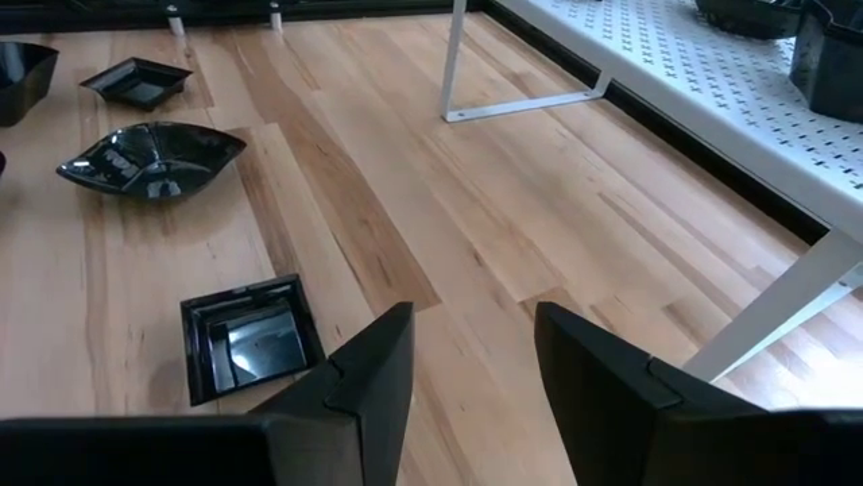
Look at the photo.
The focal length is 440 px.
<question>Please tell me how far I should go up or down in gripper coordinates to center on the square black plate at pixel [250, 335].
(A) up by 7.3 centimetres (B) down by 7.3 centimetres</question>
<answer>(B)</answer>
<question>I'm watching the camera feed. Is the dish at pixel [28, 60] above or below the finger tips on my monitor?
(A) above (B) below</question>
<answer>(A)</answer>
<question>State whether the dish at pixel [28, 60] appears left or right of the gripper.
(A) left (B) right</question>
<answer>(A)</answer>
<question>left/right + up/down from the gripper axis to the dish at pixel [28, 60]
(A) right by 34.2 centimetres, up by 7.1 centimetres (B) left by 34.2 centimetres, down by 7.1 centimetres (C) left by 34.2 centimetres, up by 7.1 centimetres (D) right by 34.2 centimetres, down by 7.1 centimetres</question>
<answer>(C)</answer>
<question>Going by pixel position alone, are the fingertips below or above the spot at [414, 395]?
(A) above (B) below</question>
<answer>(A)</answer>
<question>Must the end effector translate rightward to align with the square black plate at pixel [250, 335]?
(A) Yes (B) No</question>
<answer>(B)</answer>
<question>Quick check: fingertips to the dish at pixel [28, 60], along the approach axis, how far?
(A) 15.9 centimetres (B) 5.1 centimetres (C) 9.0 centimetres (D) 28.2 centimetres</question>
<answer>(D)</answer>
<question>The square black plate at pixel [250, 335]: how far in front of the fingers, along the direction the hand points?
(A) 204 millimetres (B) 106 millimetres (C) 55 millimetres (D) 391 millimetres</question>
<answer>(B)</answer>
